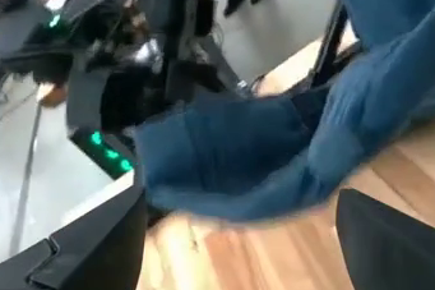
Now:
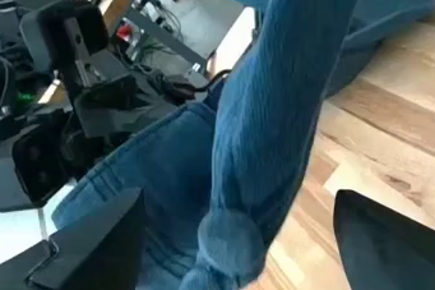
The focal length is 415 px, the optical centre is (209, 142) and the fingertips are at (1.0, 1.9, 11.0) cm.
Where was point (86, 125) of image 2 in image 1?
[168, 87]
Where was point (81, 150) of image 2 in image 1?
[151, 106]
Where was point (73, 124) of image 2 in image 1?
[155, 82]
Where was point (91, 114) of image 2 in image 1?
[177, 80]
